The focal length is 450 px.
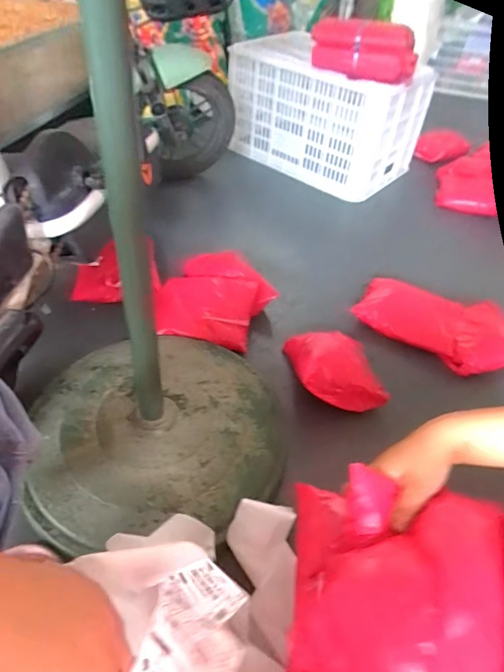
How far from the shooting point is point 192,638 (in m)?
0.293

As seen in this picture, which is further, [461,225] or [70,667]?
[461,225]

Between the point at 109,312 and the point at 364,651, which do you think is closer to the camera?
the point at 364,651

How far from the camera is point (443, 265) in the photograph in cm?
159.4

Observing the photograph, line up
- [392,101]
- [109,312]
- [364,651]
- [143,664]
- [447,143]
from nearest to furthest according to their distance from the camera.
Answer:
1. [143,664]
2. [364,651]
3. [109,312]
4. [392,101]
5. [447,143]

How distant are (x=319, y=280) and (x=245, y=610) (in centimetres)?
125.6

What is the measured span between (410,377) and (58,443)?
705 mm

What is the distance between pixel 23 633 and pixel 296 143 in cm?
154.1

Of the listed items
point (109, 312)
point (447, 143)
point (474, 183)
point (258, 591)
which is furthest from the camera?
point (447, 143)

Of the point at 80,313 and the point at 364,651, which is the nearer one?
the point at 364,651

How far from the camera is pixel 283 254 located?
5.337 ft

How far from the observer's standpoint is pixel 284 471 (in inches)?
29.65

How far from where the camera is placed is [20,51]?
1.474 m

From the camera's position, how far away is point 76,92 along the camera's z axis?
5.292 ft

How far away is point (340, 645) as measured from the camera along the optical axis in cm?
38.2

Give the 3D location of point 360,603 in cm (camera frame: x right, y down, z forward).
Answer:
(9.6, 23.6, 39.4)

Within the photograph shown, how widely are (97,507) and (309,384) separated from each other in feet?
1.323

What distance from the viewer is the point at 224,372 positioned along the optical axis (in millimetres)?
839

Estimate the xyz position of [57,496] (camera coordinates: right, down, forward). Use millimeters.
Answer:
(-288, 238, 662)

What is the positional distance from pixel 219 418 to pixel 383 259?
3.574 ft

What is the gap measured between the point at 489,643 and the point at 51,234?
83.1 cm

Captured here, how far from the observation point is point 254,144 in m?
1.625

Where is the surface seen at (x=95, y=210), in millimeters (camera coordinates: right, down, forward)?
(-290, -232, 836)
